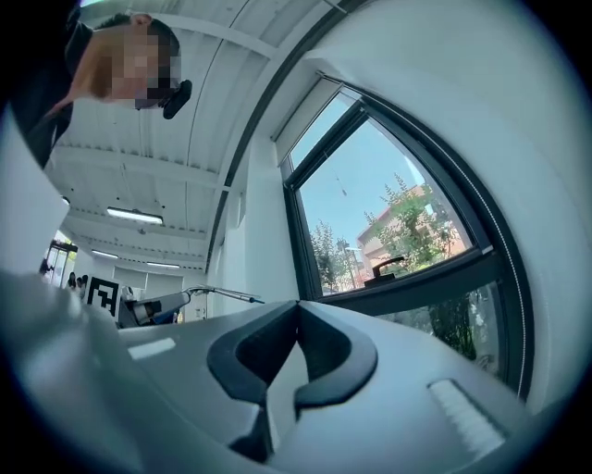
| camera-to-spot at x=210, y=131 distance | 1.245 m |
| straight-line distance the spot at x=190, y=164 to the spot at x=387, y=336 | 2.356 m |
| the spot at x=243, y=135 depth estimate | 1.264 m |
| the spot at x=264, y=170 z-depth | 0.927 m |
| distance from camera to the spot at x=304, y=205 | 0.925 m |
